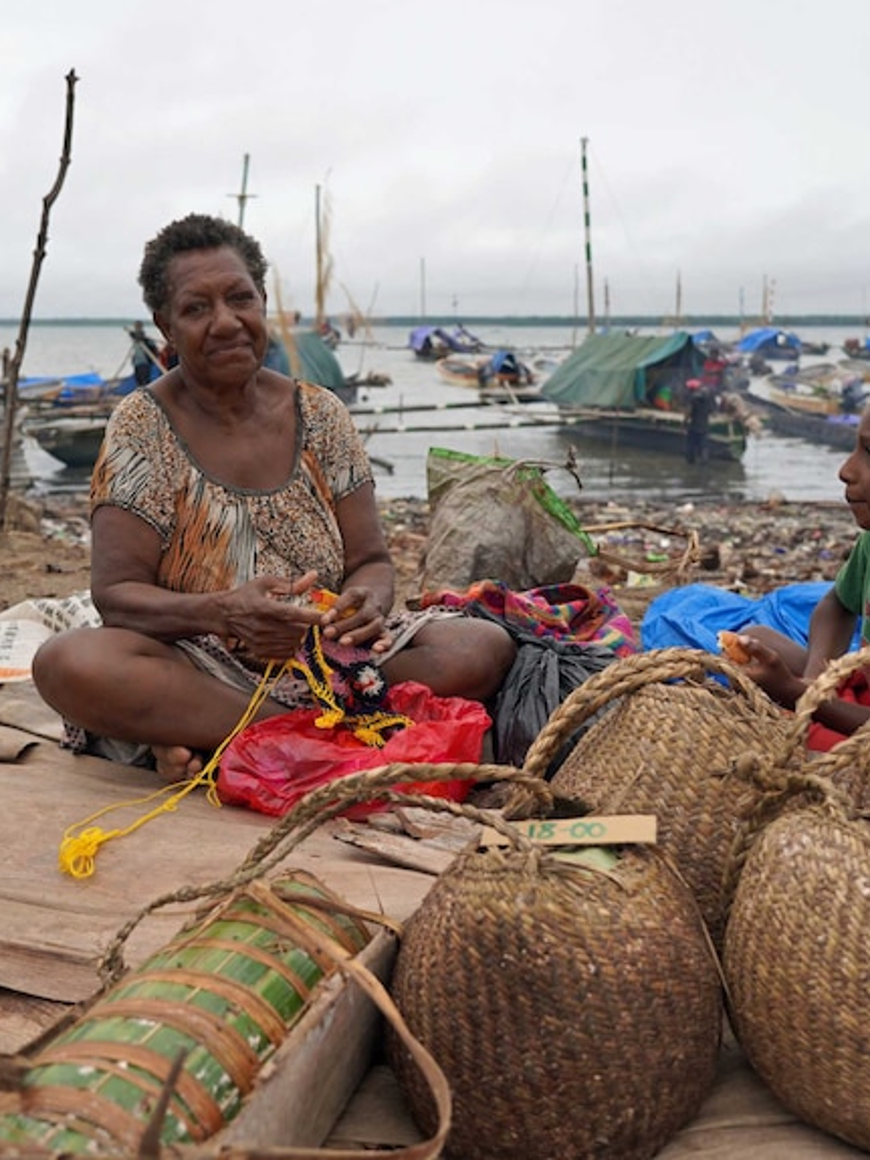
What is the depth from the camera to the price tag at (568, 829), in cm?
153.6
